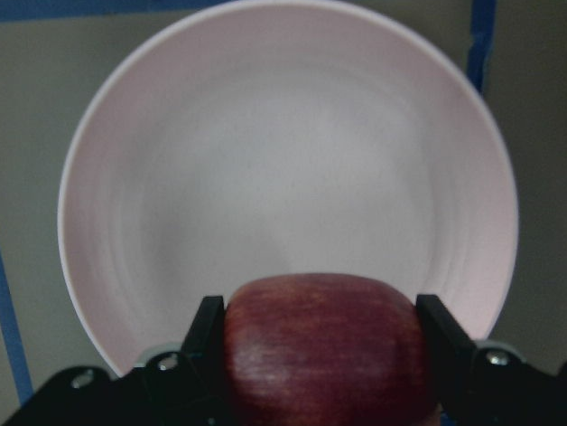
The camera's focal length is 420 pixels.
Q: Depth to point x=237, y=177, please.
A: About 19.6 cm.
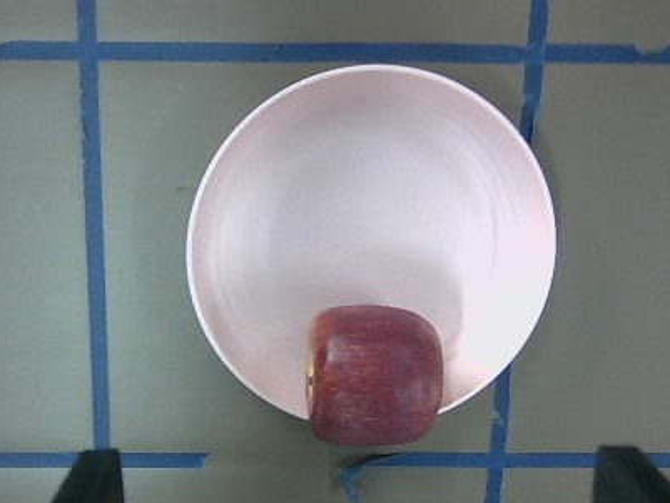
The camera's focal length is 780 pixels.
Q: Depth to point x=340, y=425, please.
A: About 38.0 cm.
